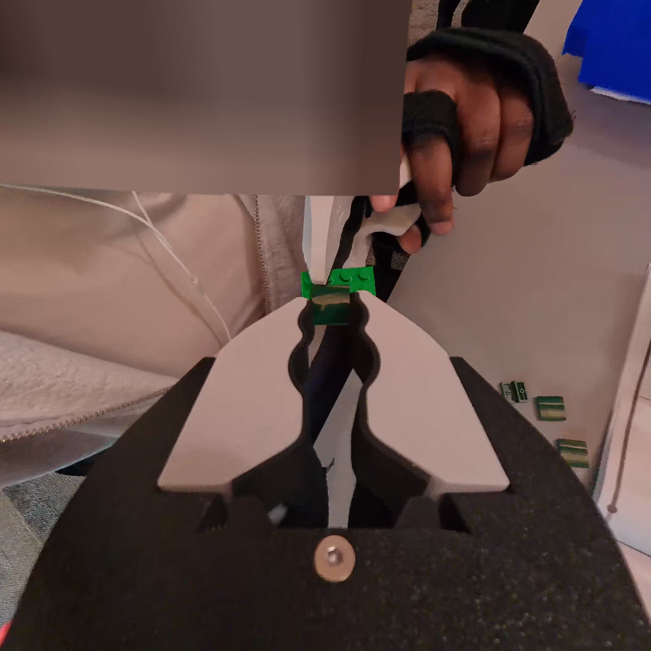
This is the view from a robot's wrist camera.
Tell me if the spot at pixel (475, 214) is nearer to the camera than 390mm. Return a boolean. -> True
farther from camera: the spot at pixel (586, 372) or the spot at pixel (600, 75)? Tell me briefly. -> The spot at pixel (600, 75) is the more distant one.
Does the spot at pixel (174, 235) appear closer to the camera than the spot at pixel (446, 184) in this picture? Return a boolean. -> False
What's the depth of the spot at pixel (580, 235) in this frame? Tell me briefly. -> 275mm, roughly.
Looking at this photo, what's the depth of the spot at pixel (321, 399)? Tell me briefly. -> Its depth is about 324mm.
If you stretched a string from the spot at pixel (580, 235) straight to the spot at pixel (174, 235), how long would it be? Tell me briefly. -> Straight line: 323mm.
